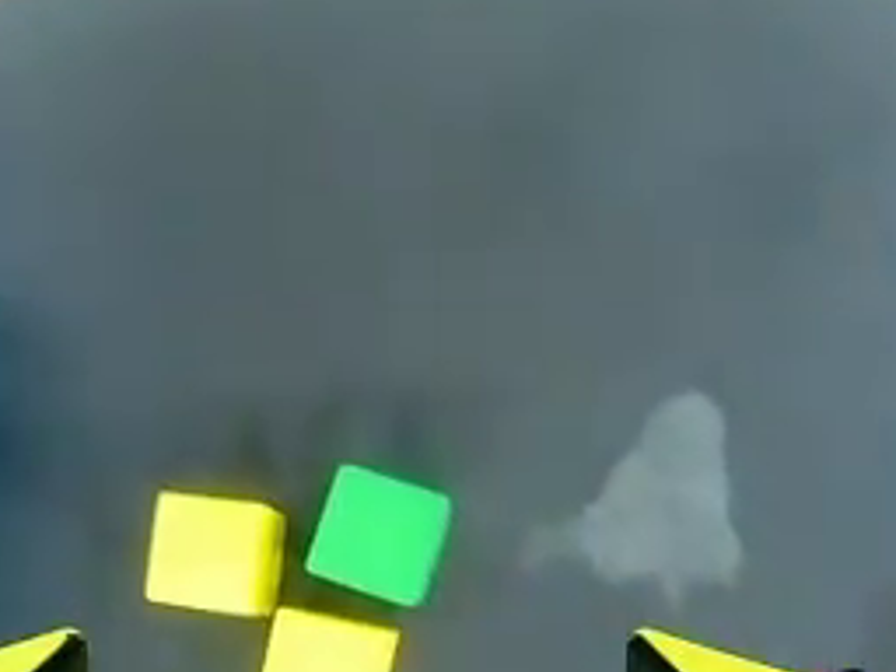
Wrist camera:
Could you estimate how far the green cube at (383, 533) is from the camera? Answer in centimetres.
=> Its depth is about 18.3 cm.
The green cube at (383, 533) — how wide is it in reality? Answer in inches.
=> I'd say 1.3 in.
